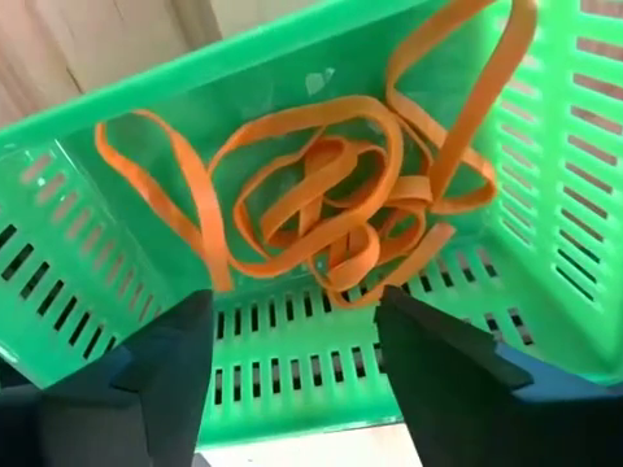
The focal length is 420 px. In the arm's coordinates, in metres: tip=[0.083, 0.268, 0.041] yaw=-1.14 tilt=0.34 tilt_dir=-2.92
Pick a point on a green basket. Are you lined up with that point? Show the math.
Green basket: at (274, 348)
Where the gripper would land: (302, 237)
Offset right in the picture ≈ -0.008 m
Offset up in the picture ≈ -0.043 m
Picture right, in the arm's axes = (cos(yaw), sin(yaw)) = (cos(-1.14), sin(-1.14)) = (0.418, -0.909)
Picture up, in the arm's axes = (-sin(yaw), cos(yaw)) = (0.909, 0.418)
Move = offset right × picture right + offset up × picture up = -0.008 × (0.418, -0.909) + (-0.043) × (0.909, 0.418) = (-0.042, -0.011) m
Goal = tip + move = (0.083, 0.268) + (-0.042, -0.011) = (0.041, 0.257) m
Distance to move = √((-0.042)² + (-0.011)²) = 0.043 m
Lined up (within 0.02 m)? 0.043 ≥ 0.02, so no
